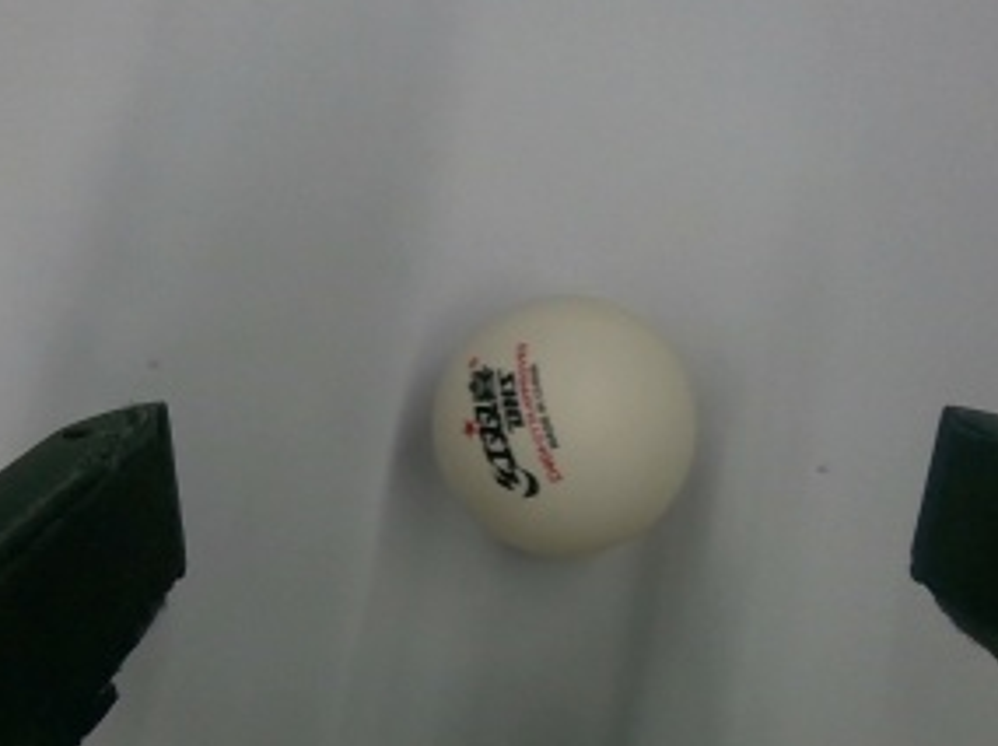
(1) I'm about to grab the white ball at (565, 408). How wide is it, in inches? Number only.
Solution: 1.5
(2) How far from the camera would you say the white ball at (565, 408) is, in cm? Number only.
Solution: 10.6
